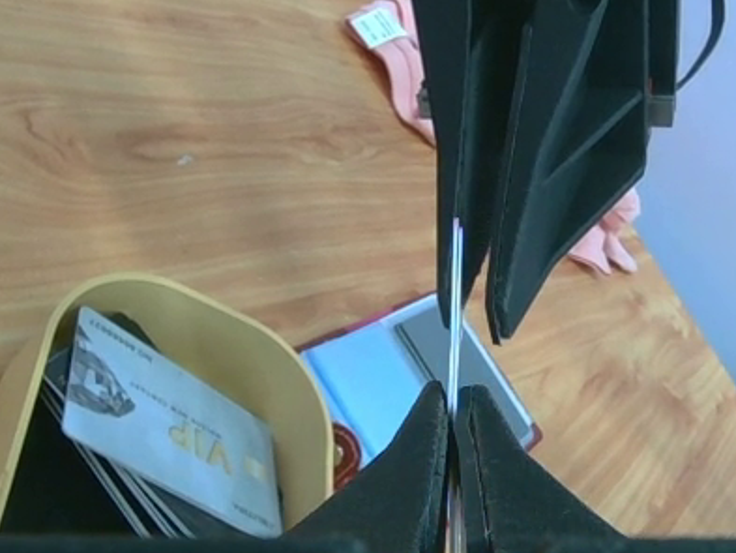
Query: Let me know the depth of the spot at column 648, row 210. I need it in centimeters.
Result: About 82.2 cm from the camera.
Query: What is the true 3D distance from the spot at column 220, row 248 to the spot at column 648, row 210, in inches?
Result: approx 22.8 in
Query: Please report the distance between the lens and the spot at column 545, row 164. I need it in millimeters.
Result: Maybe 193 mm.
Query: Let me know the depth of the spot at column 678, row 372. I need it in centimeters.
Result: About 66.3 cm.
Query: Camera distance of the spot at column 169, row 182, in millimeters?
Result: The spot at column 169, row 182 sits about 371 mm away.
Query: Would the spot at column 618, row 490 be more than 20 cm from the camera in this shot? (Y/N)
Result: Y
